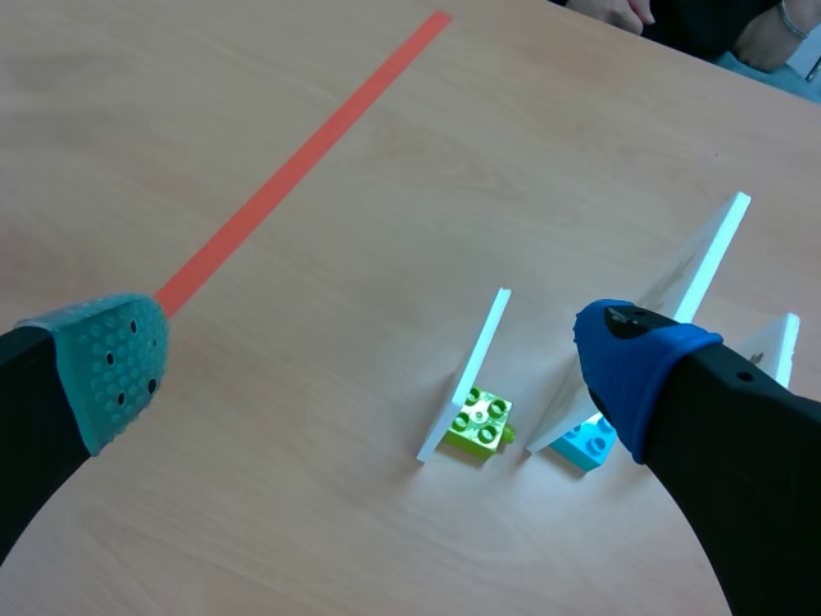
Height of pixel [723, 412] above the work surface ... 24 centimeters
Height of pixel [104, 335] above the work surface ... 21 centimeters
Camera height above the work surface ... 30 centimeters
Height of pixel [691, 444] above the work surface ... 23 centimeters
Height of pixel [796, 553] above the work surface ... 24 centimeters
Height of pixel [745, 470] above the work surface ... 24 centimeters
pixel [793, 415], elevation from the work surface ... 25 centimeters
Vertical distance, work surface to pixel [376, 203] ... 0 centimeters
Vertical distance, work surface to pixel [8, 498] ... 22 centimeters
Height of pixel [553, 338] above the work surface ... 0 centimeters
